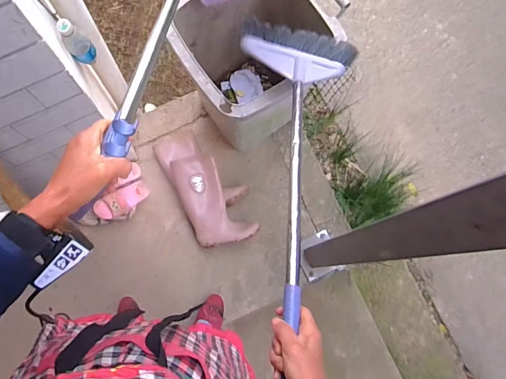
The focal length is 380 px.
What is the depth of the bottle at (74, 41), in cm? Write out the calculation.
Endpoints: (56, 22), (94, 61)
Real size ≈ 13.6 cm
Size in pixels = √((94 − 56)² + (61 − 22)²) = 54 px
Distance = focal length × real size ÷ size in pixels = 380 × 13.6 ÷ 54 = 95.7 cm
